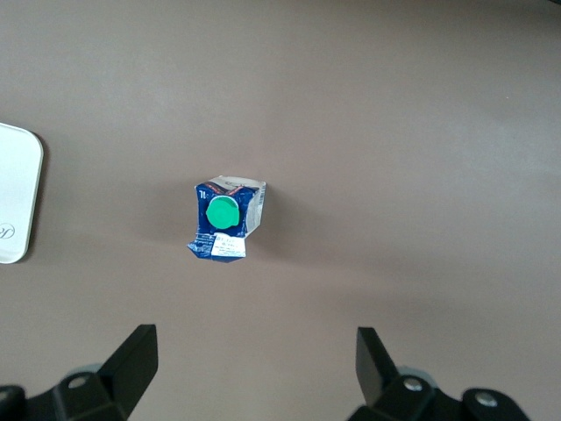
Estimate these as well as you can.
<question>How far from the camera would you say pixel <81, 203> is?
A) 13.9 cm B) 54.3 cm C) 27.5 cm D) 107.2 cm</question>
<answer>B) 54.3 cm</answer>
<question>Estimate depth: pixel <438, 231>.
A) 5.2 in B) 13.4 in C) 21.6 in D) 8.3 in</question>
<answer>C) 21.6 in</answer>
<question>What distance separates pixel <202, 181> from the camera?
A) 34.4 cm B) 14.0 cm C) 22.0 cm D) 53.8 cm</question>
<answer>D) 53.8 cm</answer>
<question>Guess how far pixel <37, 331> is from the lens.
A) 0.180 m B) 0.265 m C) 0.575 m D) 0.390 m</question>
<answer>C) 0.575 m</answer>
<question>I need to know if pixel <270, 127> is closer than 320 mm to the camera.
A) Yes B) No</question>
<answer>B) No</answer>
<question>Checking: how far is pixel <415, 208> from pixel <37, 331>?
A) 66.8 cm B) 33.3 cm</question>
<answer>A) 66.8 cm</answer>
